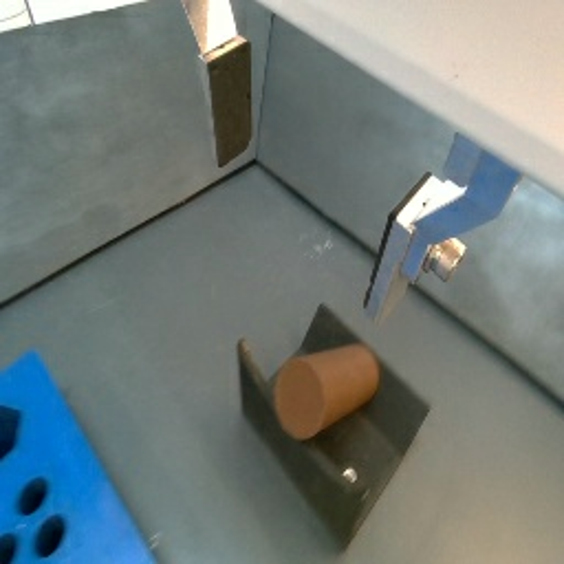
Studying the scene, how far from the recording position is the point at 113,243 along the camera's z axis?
1.448ft

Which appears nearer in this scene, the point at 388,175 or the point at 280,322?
the point at 280,322

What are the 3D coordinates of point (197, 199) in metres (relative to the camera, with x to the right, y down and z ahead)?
(-0.113, -0.093, 0.499)

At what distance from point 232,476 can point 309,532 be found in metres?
0.069

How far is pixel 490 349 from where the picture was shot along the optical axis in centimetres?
35.9

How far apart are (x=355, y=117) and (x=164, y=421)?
0.370m

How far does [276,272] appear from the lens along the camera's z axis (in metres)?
0.419

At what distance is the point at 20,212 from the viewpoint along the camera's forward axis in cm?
38.6

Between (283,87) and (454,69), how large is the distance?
516mm

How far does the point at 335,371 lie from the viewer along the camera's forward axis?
9.50 inches

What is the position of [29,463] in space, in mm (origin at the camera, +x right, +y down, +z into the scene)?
(-168, 92, 234)

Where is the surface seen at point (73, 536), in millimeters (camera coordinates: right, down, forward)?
(-124, 116, 210)

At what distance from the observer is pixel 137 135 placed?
1.493 ft

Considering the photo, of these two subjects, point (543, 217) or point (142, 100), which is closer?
point (543, 217)

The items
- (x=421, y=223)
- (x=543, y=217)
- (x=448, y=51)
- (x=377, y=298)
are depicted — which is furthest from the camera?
(x=543, y=217)

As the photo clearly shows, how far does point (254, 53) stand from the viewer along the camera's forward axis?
21.81 inches

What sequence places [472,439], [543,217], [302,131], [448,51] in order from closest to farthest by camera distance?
[448,51], [472,439], [543,217], [302,131]

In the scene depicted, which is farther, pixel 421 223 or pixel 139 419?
pixel 139 419

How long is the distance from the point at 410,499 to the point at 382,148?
310 millimetres

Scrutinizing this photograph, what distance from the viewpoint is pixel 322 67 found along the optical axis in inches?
19.88

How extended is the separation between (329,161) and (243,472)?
0.327 m

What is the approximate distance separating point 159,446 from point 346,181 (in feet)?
1.077

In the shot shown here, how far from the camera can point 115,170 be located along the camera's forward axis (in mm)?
439
